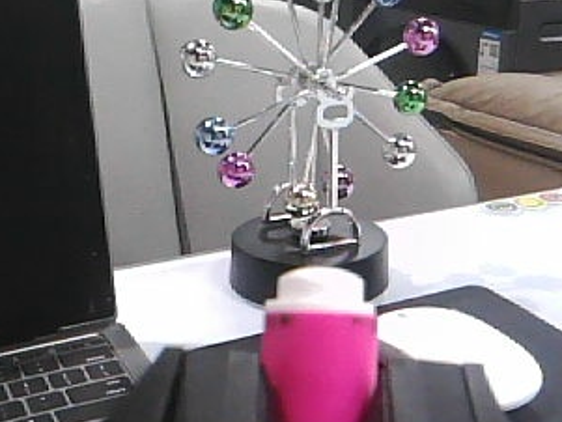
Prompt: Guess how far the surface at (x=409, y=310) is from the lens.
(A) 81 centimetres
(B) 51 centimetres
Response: B

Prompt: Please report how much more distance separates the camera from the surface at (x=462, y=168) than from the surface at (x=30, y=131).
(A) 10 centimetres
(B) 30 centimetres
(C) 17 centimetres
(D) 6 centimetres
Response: B

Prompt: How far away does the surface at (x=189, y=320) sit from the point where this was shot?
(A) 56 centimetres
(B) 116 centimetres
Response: A

